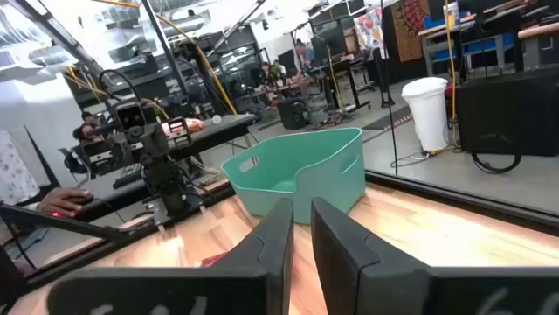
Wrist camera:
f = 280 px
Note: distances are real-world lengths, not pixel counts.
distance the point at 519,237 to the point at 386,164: 2.29 metres.
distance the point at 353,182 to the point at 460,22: 2.64 metres.
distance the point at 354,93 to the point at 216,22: 2.54 metres.
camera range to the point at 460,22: 2.36 metres.
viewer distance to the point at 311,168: 0.42 metres.
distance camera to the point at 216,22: 4.61 metres.
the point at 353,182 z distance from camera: 0.49 metres.
